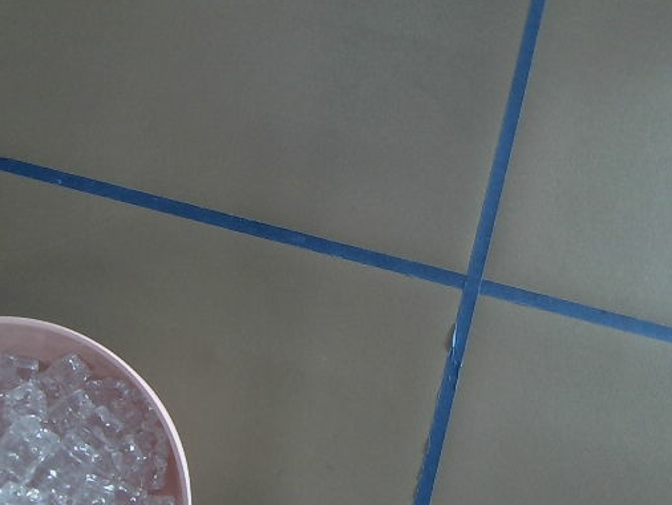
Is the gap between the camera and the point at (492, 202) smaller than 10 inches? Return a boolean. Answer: false
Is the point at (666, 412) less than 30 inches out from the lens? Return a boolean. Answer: true
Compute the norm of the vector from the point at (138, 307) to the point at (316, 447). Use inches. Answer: 5.9 inches
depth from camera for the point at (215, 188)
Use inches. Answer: 16.5 inches
